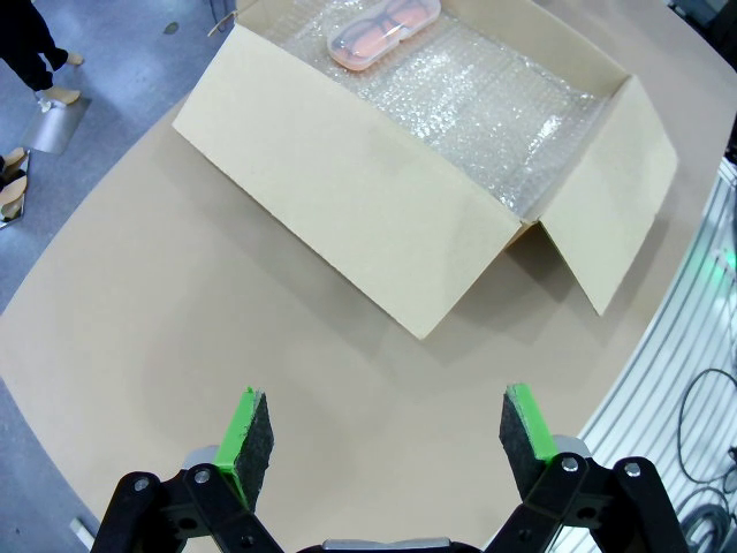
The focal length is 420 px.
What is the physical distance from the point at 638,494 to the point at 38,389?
21.83 inches

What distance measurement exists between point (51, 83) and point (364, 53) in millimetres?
1847

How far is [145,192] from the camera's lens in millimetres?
426

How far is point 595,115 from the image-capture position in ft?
1.282

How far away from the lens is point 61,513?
1.150 m

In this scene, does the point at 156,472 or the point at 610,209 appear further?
the point at 156,472

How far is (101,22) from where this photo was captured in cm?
160.5

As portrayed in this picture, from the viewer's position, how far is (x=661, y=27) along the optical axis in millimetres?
504

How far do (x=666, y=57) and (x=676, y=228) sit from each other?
325 mm

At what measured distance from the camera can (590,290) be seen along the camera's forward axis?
33.4cm

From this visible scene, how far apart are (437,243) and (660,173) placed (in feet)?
0.919

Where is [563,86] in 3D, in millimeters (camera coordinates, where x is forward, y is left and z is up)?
(440, -243, 243)

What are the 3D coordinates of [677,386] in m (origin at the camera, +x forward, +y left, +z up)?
(0.523, -0.495, -0.165)

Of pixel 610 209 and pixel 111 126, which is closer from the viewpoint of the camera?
pixel 610 209

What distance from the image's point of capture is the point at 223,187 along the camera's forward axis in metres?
0.428

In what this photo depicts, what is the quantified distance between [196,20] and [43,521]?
7.591 ft

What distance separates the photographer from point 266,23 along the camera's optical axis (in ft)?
1.311

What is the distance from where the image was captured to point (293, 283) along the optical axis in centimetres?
40.8

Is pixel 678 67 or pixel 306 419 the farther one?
pixel 678 67

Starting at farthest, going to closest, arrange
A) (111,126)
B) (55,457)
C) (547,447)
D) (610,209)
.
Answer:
(111,126) → (55,457) → (610,209) → (547,447)

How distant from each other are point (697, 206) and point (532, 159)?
10.48 inches

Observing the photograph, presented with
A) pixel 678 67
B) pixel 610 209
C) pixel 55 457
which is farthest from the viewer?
pixel 678 67

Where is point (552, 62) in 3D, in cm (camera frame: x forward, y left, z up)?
(42.6, -22.5, 26.8)
